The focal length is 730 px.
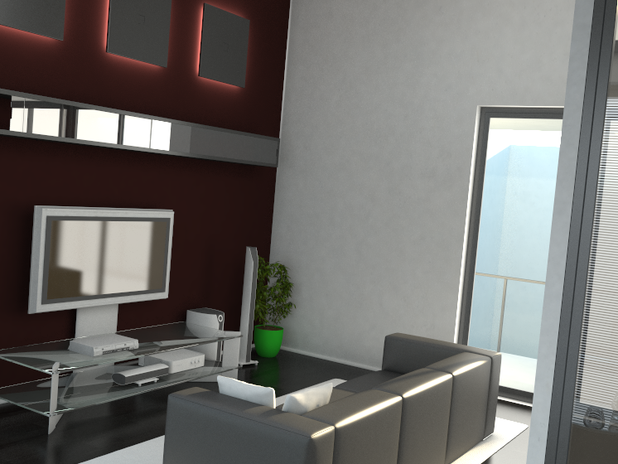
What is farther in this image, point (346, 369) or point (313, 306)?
point (313, 306)

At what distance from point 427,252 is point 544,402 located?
5142 millimetres

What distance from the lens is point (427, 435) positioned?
14.8 feet

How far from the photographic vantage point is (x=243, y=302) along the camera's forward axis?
7.26 metres

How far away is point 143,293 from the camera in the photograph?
638 cm

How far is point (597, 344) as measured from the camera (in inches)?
78.2

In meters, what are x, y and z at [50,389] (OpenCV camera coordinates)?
(-1.93, 1.17, 5.50)

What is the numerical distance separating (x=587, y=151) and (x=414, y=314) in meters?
5.36

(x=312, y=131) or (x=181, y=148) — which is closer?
(x=181, y=148)

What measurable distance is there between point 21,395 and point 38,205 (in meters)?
1.42

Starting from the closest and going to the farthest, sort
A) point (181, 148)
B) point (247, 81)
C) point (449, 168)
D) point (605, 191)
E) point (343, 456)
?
point (605, 191) → point (343, 456) → point (181, 148) → point (449, 168) → point (247, 81)

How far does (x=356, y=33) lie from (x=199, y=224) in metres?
2.56

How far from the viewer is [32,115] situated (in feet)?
17.0

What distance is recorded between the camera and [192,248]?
7.13m

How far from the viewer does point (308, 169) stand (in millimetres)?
7924

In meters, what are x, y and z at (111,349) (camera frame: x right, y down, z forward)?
(-1.48, 0.88, 5.52)

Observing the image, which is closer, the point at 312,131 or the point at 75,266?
the point at 75,266

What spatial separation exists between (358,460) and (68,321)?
10.3ft

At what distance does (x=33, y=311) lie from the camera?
549 centimetres

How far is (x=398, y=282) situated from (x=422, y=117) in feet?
5.43

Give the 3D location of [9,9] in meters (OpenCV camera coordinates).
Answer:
(-2.11, -1.56, 5.21)

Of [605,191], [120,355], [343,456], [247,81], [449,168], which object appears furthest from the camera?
[247,81]

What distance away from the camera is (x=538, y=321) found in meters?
6.68
